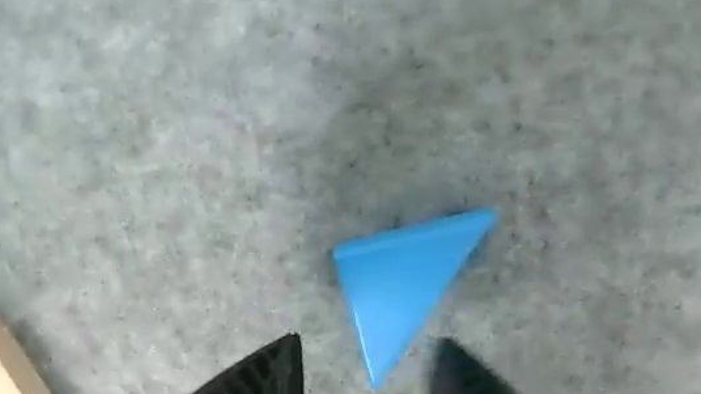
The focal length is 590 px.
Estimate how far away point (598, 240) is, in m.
0.13
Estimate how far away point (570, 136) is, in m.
0.12
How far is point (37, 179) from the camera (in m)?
0.13
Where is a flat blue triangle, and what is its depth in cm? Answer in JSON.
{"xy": [404, 276], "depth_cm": 12.1}
